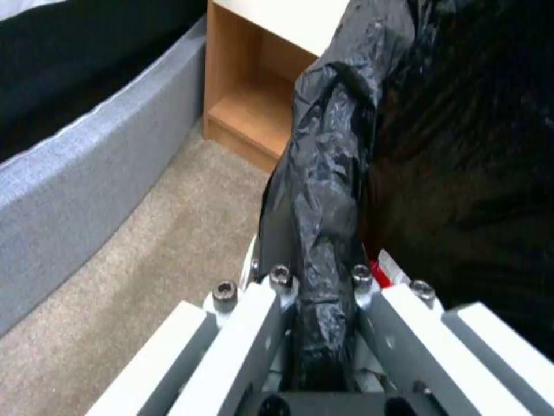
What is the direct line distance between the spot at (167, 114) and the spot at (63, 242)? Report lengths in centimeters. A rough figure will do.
27 centimeters
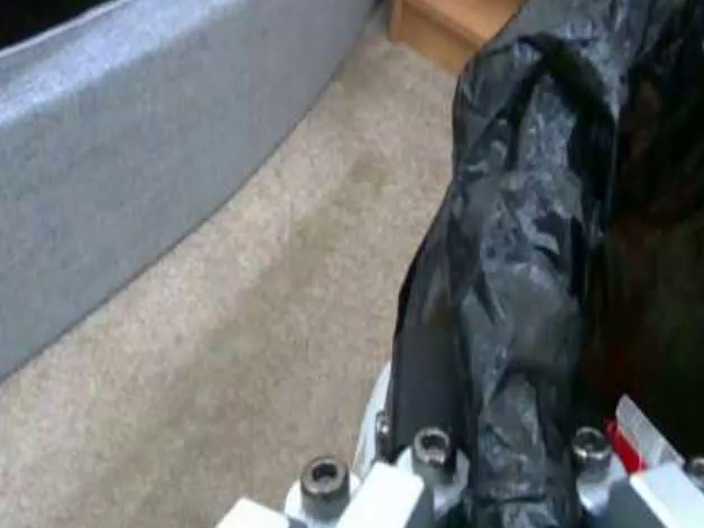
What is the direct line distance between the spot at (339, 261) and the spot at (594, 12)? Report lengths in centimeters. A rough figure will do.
48 centimeters
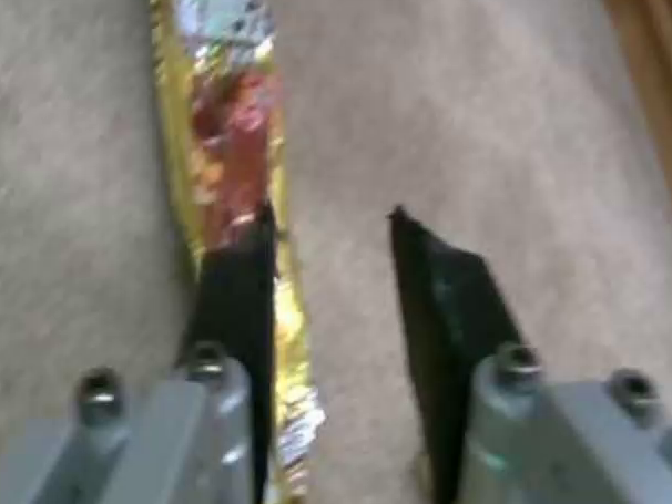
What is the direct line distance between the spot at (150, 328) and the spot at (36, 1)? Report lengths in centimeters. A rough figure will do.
11 centimeters
